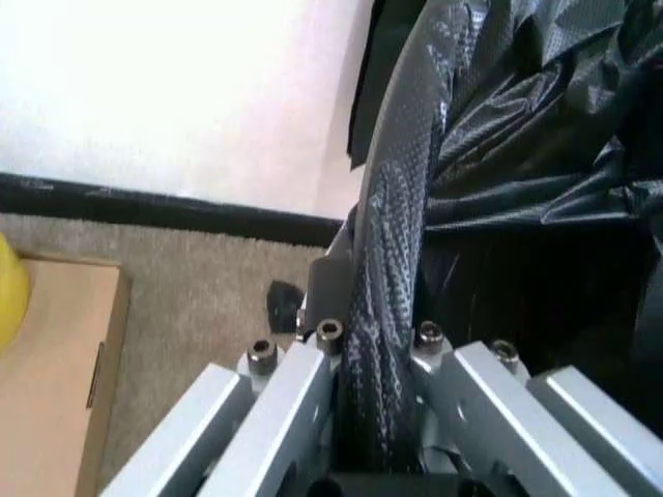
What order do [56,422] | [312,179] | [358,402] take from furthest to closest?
[312,179] > [56,422] > [358,402]

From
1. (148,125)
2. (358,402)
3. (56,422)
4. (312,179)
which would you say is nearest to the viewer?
(358,402)

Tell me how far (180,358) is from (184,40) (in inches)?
10.73

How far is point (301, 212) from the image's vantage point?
0.496 metres

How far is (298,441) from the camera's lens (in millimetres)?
72

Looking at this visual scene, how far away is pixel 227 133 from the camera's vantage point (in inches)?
14.99

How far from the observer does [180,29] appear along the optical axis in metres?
0.297

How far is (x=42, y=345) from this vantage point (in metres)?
0.319

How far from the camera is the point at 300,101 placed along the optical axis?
14.31 inches

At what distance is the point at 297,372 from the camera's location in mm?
79

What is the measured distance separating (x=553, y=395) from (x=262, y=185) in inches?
16.08

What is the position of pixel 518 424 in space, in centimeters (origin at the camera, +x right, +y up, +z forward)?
(3.6, -2.5, 6.3)

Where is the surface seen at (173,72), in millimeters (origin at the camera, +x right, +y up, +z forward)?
(-152, 130, 324)

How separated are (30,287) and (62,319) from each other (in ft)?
0.139

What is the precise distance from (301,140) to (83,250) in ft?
0.982

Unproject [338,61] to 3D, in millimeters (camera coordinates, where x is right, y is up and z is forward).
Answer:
(9, 143, 337)

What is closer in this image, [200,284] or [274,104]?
[274,104]

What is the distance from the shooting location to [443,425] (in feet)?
0.285

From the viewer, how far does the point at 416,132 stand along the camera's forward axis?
9.6cm

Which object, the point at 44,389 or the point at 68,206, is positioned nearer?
the point at 44,389

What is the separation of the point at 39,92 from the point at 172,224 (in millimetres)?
180

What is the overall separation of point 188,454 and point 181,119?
35.2 cm

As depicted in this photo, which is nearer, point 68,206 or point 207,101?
point 207,101
